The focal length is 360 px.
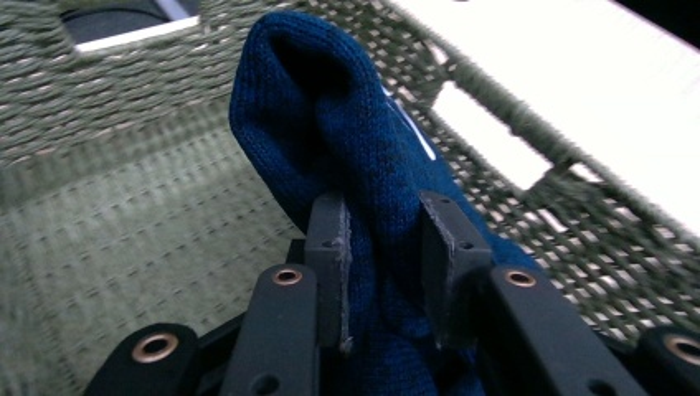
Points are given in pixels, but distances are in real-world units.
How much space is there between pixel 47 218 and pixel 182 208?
8.1 centimetres

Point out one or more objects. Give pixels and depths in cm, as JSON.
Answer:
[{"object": "blue cloth", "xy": [331, 124], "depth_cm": 9.4}, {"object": "basket floor", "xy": [124, 205], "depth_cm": 24.4}]

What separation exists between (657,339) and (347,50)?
8.6cm

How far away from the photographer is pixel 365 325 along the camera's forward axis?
0.103 m

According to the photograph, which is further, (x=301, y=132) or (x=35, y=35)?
(x=35, y=35)

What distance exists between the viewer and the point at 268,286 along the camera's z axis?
0.068 m

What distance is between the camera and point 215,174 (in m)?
0.270

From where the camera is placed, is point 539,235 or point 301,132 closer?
point 301,132

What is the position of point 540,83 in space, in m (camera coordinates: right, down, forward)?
(0.221, -0.134, 0.414)

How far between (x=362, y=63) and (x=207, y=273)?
0.186m

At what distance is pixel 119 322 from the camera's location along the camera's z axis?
8.03 inches

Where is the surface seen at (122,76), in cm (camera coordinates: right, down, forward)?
(-15.9, -8.5, 24.8)

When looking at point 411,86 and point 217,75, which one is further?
point 217,75

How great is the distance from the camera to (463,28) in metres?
0.452

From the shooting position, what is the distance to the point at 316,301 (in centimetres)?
6.5

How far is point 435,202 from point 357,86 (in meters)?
0.037

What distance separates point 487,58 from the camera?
16.69 inches

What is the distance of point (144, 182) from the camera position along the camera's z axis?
0.256 metres
